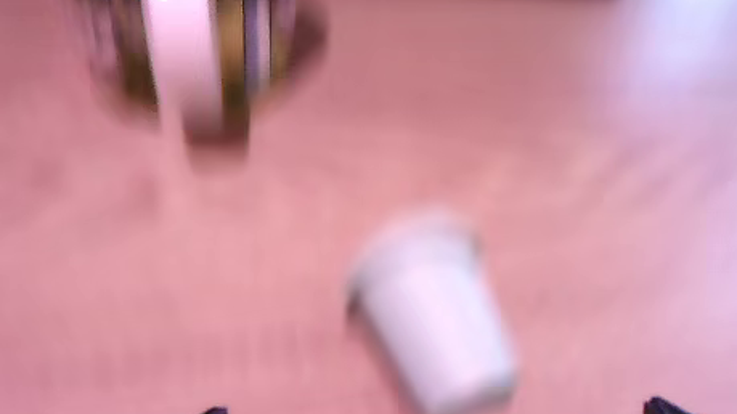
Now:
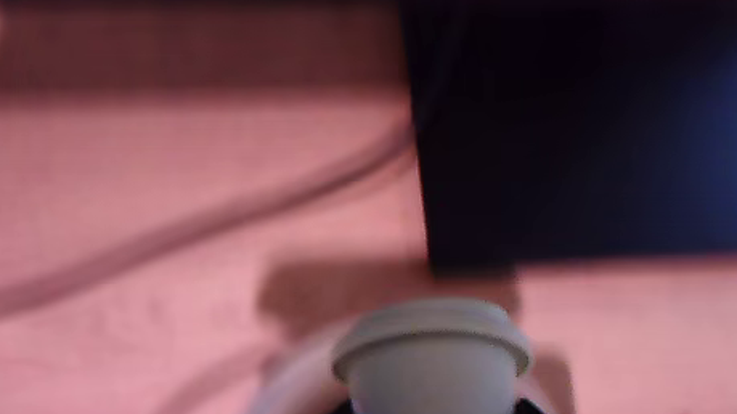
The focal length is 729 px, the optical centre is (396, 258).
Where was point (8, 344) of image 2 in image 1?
out of view
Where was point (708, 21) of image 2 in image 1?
out of view
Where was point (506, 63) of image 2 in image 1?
out of view
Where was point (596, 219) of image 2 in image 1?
out of view
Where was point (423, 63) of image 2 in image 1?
out of view
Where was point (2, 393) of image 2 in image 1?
out of view
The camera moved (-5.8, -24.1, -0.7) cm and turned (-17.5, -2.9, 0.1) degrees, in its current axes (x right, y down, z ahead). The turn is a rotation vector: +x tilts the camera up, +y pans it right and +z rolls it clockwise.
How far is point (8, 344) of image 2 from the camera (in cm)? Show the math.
Same point in image 1: out of view, so can't triangulate
Depth by eye ≈ 26.1 cm
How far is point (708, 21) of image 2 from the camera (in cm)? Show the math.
Same point in image 1: out of view, so can't triangulate
Depth by eye ≈ 33.8 cm
